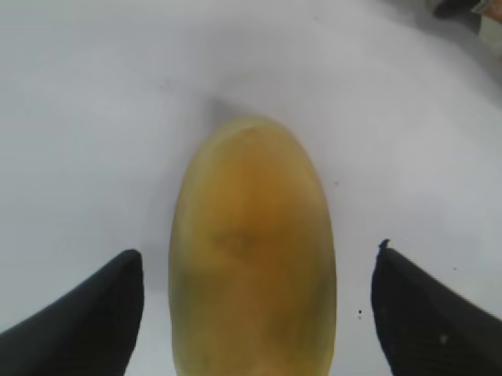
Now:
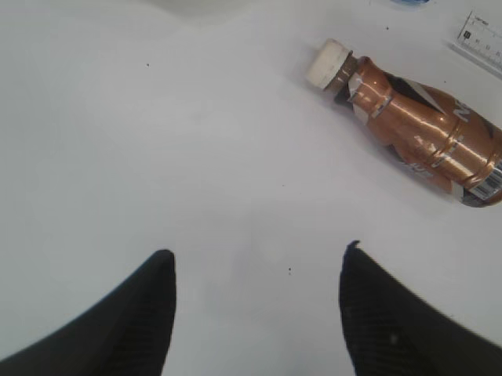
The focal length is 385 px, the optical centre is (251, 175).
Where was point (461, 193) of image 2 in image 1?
out of view
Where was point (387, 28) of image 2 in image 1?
out of view
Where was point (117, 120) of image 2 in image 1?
[10, 108]
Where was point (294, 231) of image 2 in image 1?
[366, 252]
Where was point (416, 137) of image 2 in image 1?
out of view
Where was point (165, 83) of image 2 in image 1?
[84, 17]
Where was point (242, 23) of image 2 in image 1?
out of view
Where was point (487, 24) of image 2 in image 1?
out of view
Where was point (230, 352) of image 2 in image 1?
out of view
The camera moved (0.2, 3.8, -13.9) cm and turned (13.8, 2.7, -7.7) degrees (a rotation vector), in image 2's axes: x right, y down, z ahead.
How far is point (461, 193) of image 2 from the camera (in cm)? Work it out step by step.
Same point in image 1: out of view, so can't triangulate
Depth ≈ 27.4 cm
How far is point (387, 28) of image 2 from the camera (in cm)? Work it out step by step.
Same point in image 1: out of view, so can't triangulate
Depth ≈ 30.6 cm
